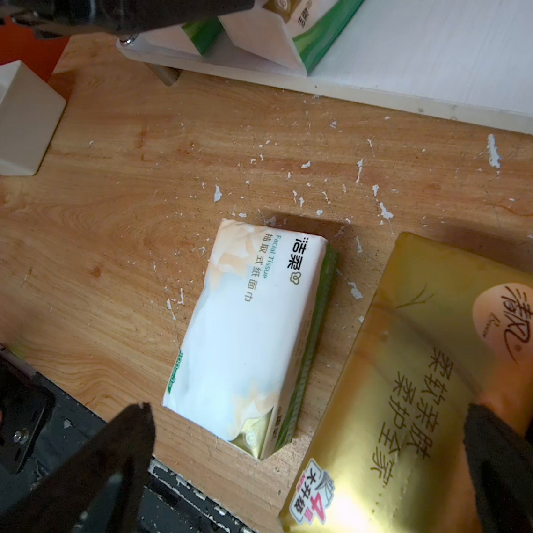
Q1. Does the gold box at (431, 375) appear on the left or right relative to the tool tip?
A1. Right

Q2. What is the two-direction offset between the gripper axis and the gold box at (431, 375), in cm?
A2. Right: 5.3 cm, then down: 2.4 cm

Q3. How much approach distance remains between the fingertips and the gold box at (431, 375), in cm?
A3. 4.0 cm

